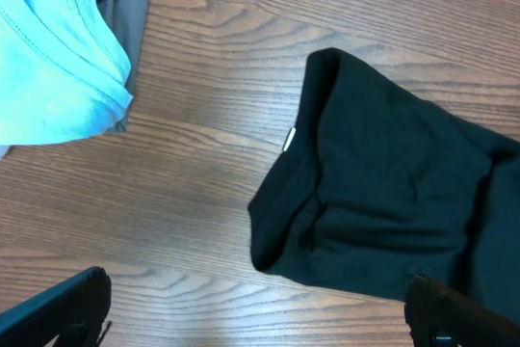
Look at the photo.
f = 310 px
Question: How far is the black fabric seen at <403, 194> from where the fingertips are? Report lengths in inches. Round it. Say it as you would aloud.
Answer: Eleven inches

